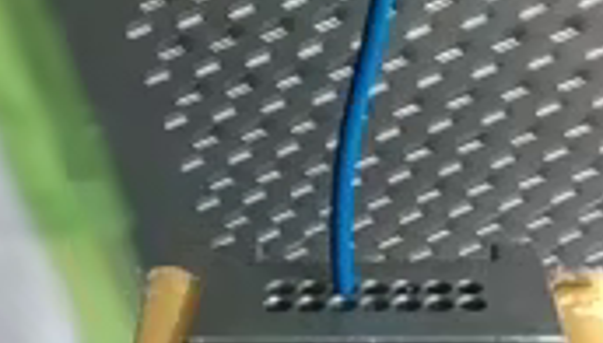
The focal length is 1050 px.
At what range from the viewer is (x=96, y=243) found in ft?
1.479

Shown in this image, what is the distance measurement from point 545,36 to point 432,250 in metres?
0.106

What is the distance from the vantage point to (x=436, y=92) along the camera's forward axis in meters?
0.380

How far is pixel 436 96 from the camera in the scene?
1.250 ft

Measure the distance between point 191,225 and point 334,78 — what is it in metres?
0.096

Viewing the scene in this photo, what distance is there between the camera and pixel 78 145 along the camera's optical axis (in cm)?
42.2

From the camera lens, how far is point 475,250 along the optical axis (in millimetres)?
421

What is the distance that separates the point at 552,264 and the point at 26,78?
8.55 inches

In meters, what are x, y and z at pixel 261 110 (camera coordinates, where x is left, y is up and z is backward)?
(0.015, 0.023, -0.397)

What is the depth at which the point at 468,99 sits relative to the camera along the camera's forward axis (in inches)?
14.98

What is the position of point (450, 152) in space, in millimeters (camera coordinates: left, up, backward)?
(-56, 7, -394)

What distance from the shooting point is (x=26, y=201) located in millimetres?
445

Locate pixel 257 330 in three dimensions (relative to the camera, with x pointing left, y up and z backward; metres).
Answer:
(0.005, -0.017, -0.114)

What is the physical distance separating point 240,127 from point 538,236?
124 mm

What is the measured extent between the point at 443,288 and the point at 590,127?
0.276 metres

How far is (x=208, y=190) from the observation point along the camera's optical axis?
42.5 centimetres

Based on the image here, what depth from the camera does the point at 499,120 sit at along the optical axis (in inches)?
15.04
